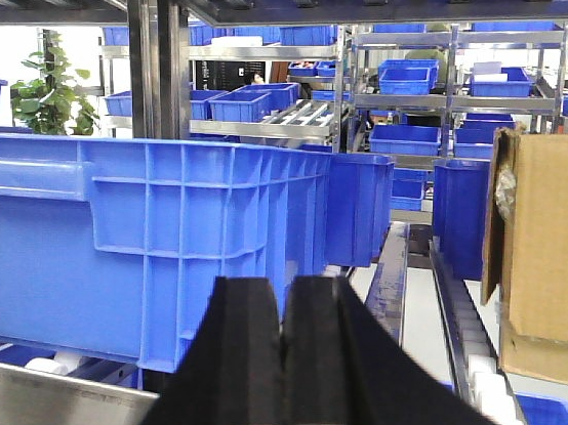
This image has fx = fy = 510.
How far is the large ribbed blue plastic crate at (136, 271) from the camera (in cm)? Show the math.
Actual span ≈ 16.0 cm
Edge pixels: (133, 361), (141, 139)
Span in pixels = sqrt((141 - 133)^2 + (361 - 139)^2) = 222 px
Depth = focal length * actual span / span in pixels = 510 * 16.0 / 222 = 36.8 cm
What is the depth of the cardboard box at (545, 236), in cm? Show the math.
Actual span ≈ 18.9 cm
Edge pixels: (545, 135), (545, 378)
Span in pixels = 378 - 135 = 243 px
Depth = focal length * actual span / span in pixels = 510 * 18.9 / 243 = 39.7 cm
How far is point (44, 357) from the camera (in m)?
0.411
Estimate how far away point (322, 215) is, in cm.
69.8
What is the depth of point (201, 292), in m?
0.349
